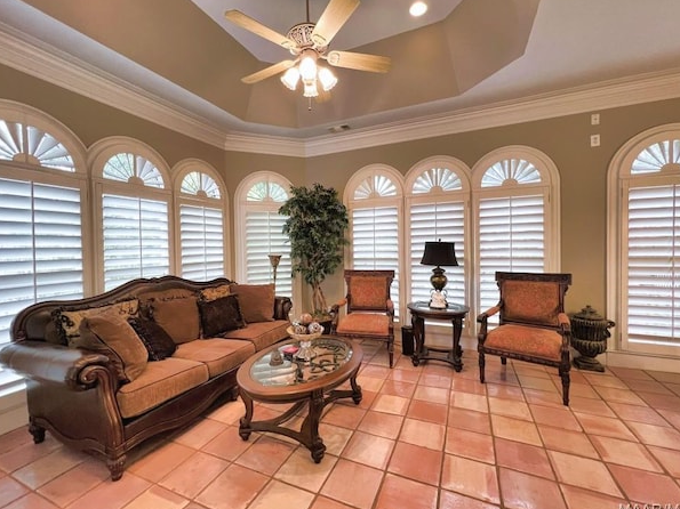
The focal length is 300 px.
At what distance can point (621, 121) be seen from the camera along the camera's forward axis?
3300mm

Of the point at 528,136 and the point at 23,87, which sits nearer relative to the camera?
the point at 23,87

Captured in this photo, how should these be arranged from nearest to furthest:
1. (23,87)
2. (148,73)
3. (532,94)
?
1. (23,87)
2. (148,73)
3. (532,94)

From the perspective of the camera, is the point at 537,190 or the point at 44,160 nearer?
the point at 44,160

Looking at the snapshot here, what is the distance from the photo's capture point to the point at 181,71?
120 inches

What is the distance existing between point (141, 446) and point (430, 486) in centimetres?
198

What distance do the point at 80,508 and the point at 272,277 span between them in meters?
3.20

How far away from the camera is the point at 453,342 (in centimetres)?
365

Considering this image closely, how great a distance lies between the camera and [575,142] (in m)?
3.47

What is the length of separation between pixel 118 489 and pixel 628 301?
15.6 ft

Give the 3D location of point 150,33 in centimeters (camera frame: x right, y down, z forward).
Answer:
(-168, -195, 264)

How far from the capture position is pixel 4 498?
5.62 feet

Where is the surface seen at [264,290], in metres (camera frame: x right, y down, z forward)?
(-0.93, 0.44, 3.71)

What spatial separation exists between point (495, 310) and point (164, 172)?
4.03m

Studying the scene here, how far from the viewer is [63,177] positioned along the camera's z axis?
2607mm

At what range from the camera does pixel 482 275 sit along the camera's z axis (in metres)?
3.84

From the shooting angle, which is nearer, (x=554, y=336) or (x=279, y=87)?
(x=554, y=336)

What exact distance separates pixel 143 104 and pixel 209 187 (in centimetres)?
119

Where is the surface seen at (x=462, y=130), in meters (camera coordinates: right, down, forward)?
(1.57, -1.60, 3.92)

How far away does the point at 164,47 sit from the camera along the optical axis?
9.14 feet

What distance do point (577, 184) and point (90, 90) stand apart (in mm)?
5157

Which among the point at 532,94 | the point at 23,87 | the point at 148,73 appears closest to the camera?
the point at 23,87

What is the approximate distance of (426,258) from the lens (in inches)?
139
